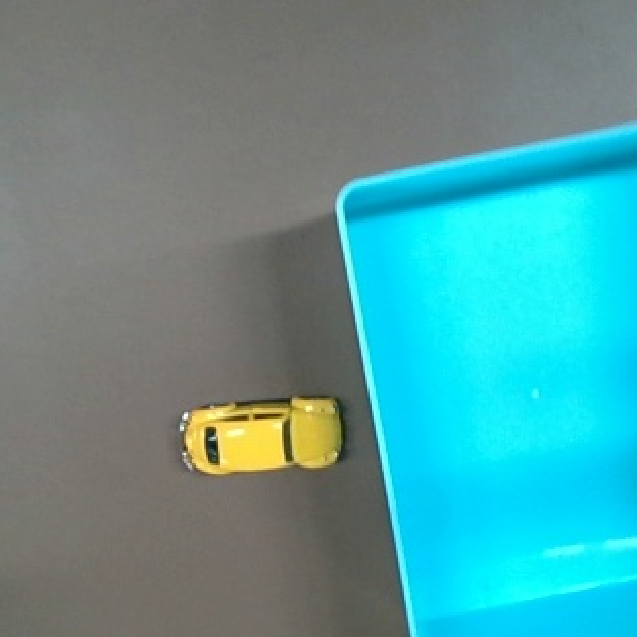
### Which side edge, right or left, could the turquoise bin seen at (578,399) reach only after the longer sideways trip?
Left

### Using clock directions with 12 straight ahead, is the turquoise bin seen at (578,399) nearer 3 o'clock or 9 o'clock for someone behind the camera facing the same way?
3 o'clock

